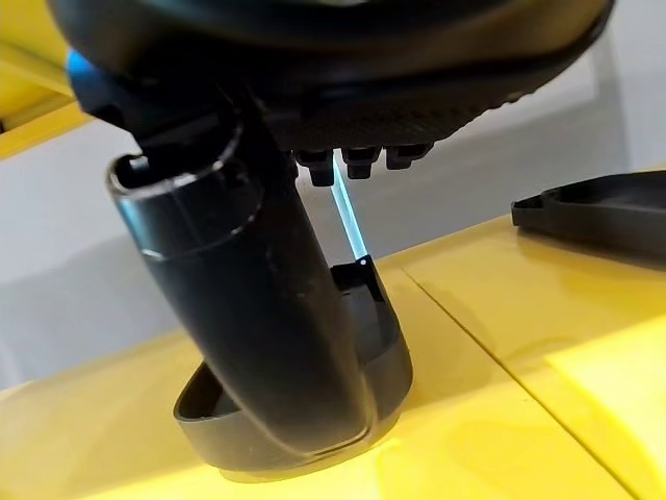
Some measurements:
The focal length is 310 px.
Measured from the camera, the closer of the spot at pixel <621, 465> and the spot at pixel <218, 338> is the spot at pixel <218, 338>.
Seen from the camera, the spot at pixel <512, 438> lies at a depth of 5.5 in.
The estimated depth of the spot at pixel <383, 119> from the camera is 2.4 in.
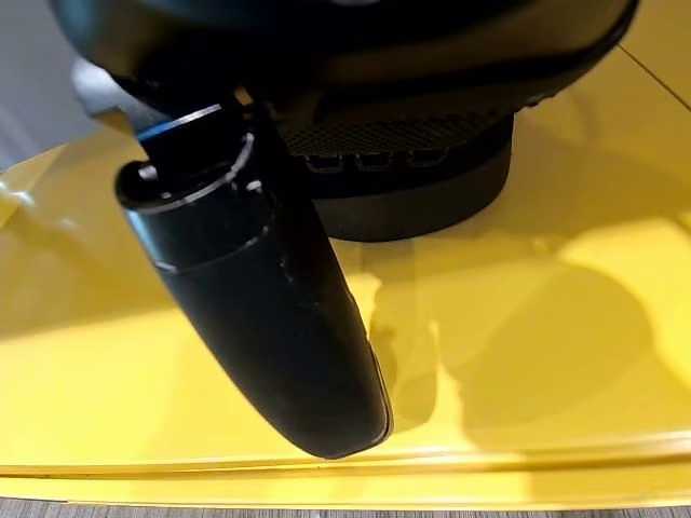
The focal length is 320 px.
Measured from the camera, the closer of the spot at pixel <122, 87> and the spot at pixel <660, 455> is the spot at pixel <122, 87>.
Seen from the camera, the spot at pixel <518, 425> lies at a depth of 4.3 in.
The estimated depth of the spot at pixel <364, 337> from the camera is 2.9 in.
